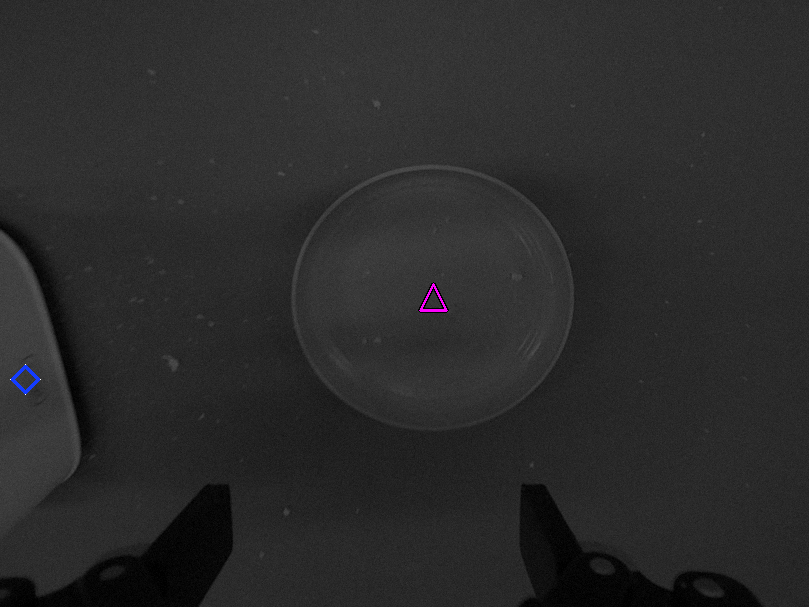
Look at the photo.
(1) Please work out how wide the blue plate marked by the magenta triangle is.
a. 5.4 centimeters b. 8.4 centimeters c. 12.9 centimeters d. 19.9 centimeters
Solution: d
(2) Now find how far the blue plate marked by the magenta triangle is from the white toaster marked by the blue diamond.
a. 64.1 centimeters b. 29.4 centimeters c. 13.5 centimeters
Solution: b
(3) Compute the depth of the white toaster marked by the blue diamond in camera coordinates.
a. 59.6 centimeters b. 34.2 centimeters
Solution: b
